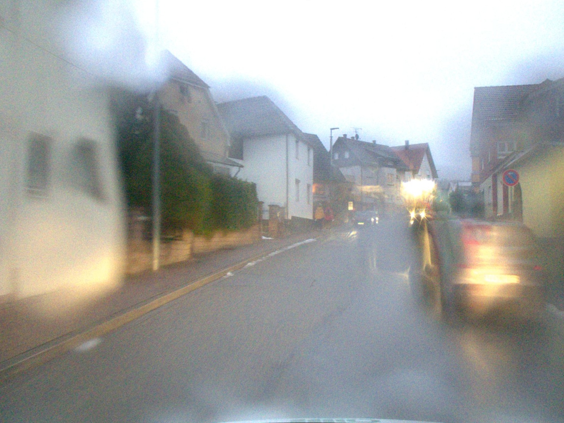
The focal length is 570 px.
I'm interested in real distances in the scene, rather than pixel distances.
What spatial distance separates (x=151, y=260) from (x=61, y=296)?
3752mm

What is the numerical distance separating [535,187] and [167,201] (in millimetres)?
15280

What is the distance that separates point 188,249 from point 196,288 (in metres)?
4.57

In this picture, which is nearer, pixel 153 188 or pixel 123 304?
pixel 123 304

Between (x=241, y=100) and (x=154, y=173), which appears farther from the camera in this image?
(x=241, y=100)

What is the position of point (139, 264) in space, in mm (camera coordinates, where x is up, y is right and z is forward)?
(-1096, -3099, 12525)

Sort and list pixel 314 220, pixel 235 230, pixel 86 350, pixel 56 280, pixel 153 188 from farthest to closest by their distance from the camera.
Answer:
pixel 314 220 → pixel 235 230 → pixel 153 188 → pixel 56 280 → pixel 86 350

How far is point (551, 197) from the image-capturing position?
2004cm

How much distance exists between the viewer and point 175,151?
15222 mm

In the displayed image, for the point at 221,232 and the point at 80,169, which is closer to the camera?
the point at 80,169

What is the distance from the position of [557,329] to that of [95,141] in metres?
8.56

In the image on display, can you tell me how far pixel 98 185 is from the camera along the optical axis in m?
11.0

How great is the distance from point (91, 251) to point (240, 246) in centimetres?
1090

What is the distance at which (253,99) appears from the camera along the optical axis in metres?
39.9

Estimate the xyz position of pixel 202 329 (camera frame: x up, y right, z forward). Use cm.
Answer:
(-147, -104, 750)

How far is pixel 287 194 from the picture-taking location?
3430 cm

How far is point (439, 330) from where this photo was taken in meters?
7.52

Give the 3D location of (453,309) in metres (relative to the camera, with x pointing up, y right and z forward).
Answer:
(-1.49, 2.75, 9.03)

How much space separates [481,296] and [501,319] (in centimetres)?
48

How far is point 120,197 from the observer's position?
1895 centimetres

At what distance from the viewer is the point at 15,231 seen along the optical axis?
8537 millimetres

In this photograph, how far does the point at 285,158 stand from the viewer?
34.6 metres

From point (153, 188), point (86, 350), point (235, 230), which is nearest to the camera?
point (86, 350)
